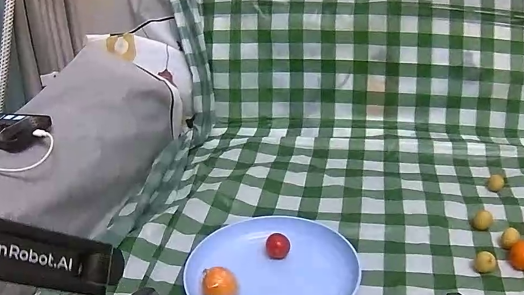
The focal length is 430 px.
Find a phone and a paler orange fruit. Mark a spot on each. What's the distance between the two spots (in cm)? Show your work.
Phone: at (9, 131), depth ≈ 44.9 cm
Paler orange fruit: at (221, 286), depth ≈ 43.6 cm
Gap across the image ≈ 33.9 cm
Depth gap = 44.9 - 43.6 = 1.3 cm
Total distance = √(gap across the image² + depth gap²) = √(33.9² + 1.3²) = 33.9 cm
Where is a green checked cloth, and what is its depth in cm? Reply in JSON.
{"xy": [376, 62], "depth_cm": 76.2}
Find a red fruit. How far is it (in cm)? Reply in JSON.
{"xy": [277, 245], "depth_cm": 50.4}
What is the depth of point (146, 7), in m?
0.77
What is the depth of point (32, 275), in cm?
13.0
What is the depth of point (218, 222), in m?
0.57
